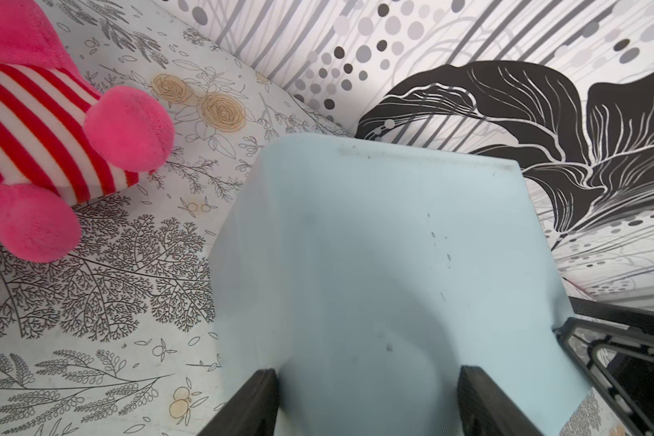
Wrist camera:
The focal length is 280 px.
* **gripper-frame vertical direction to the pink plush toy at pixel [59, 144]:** Up
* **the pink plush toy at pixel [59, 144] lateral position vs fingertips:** Left: 15 centimetres
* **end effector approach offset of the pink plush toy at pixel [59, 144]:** 8 centimetres
